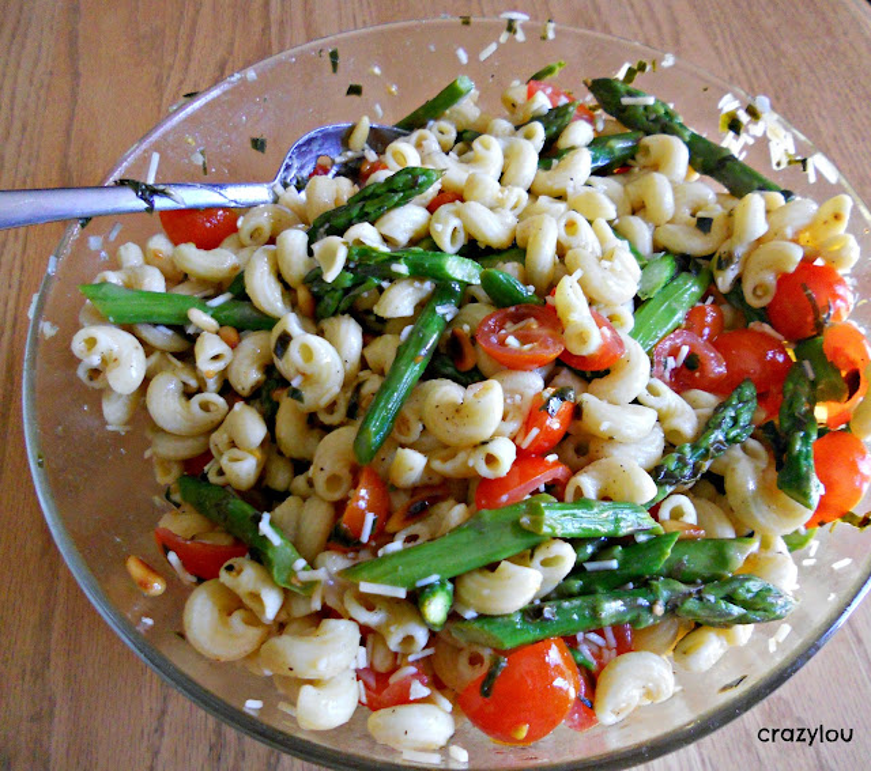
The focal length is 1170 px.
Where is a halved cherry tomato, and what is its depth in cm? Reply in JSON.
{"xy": [524, 694], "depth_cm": 23.2}
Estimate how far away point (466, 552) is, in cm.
23.7
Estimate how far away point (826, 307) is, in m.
0.278
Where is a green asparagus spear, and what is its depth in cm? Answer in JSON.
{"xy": [629, 611], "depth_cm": 24.1}
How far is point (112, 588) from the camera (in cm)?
26.2
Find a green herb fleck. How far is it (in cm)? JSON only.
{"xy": [146, 192], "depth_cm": 27.9}
